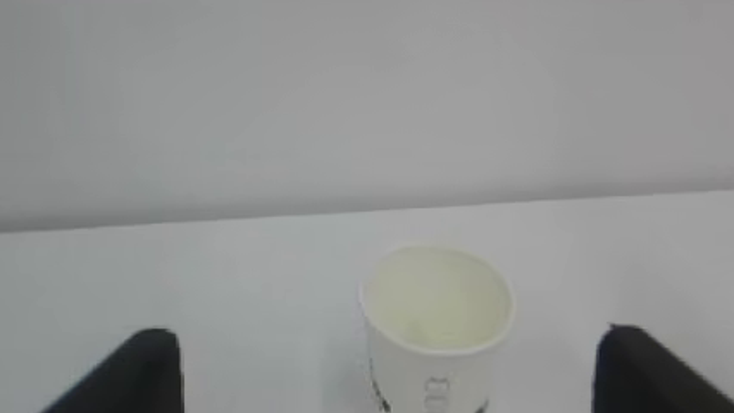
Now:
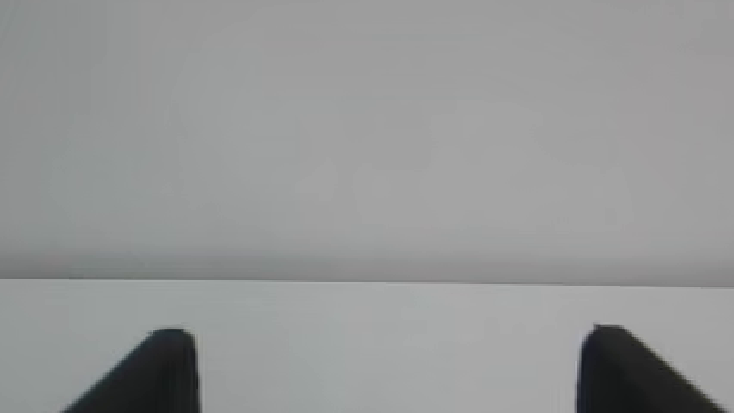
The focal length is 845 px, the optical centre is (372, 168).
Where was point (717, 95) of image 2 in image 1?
[457, 68]
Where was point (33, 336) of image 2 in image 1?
[14, 260]
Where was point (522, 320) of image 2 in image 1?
[353, 226]
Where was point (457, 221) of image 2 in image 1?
[307, 166]
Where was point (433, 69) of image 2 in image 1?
[281, 59]
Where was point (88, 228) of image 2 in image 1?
[47, 189]
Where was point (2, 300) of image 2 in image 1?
out of view
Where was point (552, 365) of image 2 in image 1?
[372, 247]
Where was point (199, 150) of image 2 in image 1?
[127, 124]
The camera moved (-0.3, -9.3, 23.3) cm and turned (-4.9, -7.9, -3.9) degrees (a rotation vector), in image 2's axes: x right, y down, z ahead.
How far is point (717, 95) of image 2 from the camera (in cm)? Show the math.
Same point in image 1: (457, 68)
Lens distortion: small
Corrected for the turn = (457, 68) rotated by (4.9, 7.9, 3.9) degrees = (589, 1)
Shift in x = 589 − 717 = -128 px
Pixels from centre = 589 − 372 = 217 px
Depth = (focal length × move right − pixels from centre × move ahead) ÷ shift = (845 × (-0.3) − 217 × 23.3) ÷ (-128) = (-253.5 − 5056.1) ÷ (-128) = -5309.6 ÷ (-128) = 41.5 cm
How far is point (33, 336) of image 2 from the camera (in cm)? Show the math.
Same point in image 1: (14, 260)
Lens distortion: small
Corrected for the turn = (14, 260) rotated by (4.9, 7.9, 3.9) degrees = (143, 165)
Shift in y = 165 − 336 = -171 px
Pixels from centre = 165 − 168 = -3 px
Depth = (focal length × move down − pixels from centre × move ahead) ÷ shift = (845 × (-9.3) − (-3) × 23.3) ÷ (-171) = (-7858.5 − (-69.9)) ÷ (-171) = -7788.6 ÷ (-171) = 45.5 cm
